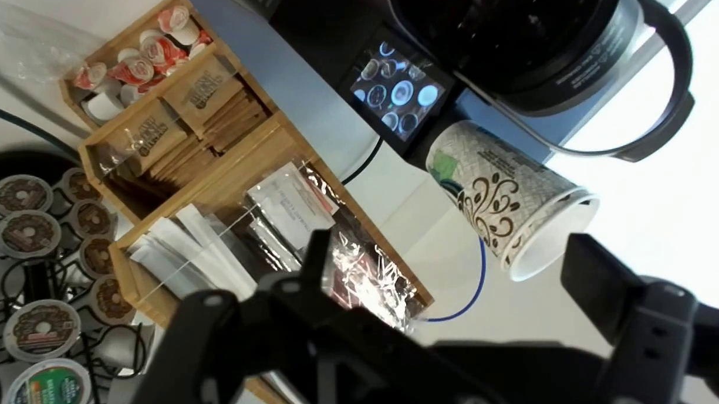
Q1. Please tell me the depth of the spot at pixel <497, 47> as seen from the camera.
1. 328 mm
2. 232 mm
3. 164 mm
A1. 1.

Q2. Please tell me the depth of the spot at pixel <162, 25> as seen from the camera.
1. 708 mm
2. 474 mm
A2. 2.

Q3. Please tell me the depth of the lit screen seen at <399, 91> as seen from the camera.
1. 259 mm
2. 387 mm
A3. 2.

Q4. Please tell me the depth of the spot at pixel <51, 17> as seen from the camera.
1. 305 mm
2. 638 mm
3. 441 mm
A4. 3.

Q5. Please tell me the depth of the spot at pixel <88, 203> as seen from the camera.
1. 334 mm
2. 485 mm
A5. 2.

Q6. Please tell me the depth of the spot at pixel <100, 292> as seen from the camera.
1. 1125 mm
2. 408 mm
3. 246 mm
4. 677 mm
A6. 2.

